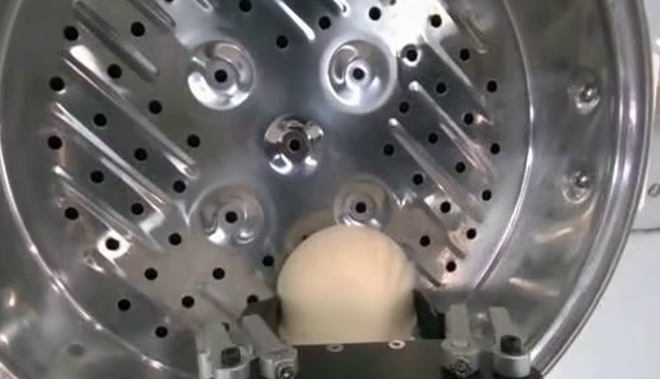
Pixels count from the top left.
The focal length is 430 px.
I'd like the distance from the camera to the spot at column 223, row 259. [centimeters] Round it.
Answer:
23 centimeters
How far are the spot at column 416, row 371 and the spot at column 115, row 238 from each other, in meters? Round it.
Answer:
0.16 meters
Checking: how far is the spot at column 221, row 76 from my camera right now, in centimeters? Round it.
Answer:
22 centimeters
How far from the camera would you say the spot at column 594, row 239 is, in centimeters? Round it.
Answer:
20 centimeters
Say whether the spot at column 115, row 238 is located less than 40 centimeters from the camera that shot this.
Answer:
Yes
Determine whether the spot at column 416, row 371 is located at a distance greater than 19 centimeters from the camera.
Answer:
No
